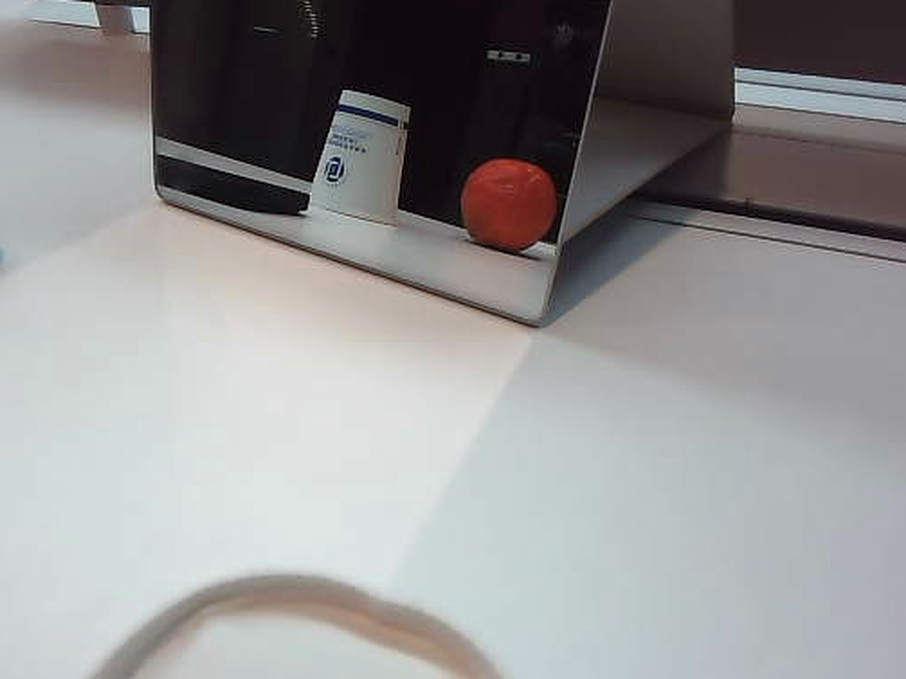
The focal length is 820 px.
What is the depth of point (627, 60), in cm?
38.7
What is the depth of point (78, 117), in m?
0.461
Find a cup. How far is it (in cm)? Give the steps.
Location: (362, 157)
Edges: (351, 215), (380, 98)
Size in pixels = sqrt((380 - 351)^2 + (215 - 98)^2) = 121 px
True size: about 4.4 cm
Distance = focal length * true size / size in pixels = 820 * 4.4 / 121 = 29.8 cm
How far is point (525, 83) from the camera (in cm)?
27.0
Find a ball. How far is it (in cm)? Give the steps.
Location: (510, 193)
Edges: (462, 205), (555, 205)
Size in pixels = 555 - 462 = 93 px
True size: about 3.4 cm
Distance = focal length * true size / size in pixels = 820 * 3.4 / 93 = 30.0 cm
